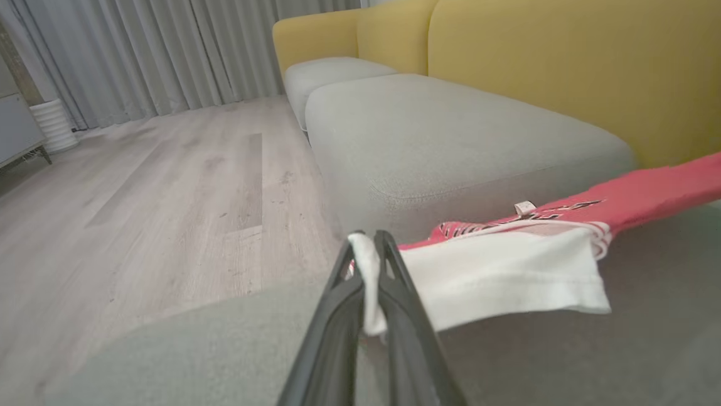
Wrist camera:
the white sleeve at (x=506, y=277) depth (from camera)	122 mm
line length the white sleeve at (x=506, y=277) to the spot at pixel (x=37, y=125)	2897 mm
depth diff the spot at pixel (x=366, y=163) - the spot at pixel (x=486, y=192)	104 mm
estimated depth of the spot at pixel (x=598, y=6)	655 mm
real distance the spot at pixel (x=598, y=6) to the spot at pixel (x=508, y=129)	362 mm
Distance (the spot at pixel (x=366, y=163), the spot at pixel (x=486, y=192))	230 mm
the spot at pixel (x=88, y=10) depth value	2554 mm
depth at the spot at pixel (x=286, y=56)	2571 mm
